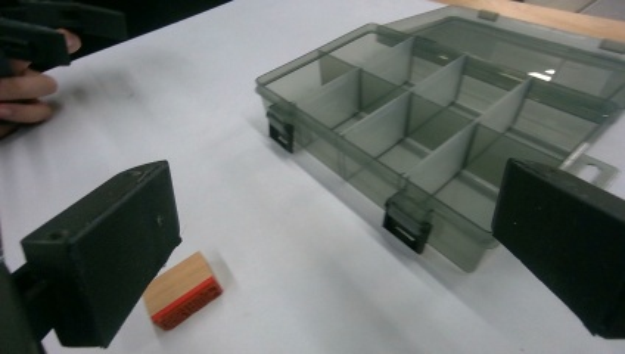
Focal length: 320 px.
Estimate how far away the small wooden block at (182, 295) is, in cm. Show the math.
Actual size ≈ 2.6 cm
Edge pixels: (167, 272), (193, 311)
Size in the image = sqrt((193 - 167)^2 + (311 - 272)^2) = 47 px
Depth = focal length * actual size / size in the image = 320 * 2.6 / 47 = 17.7 cm
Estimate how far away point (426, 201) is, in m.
0.155
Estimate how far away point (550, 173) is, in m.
0.070
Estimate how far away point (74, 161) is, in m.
0.273
